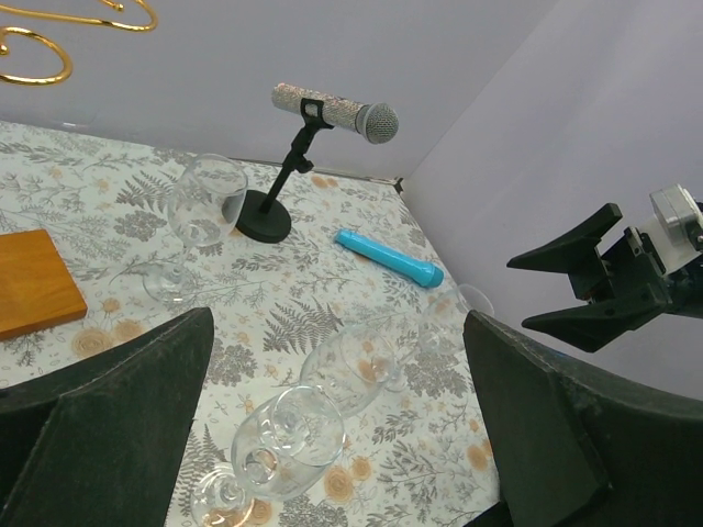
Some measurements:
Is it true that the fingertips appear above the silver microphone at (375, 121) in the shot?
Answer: no
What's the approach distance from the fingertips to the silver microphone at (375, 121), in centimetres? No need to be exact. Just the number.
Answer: 40
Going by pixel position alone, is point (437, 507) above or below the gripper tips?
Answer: below
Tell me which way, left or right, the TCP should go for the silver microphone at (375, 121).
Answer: right
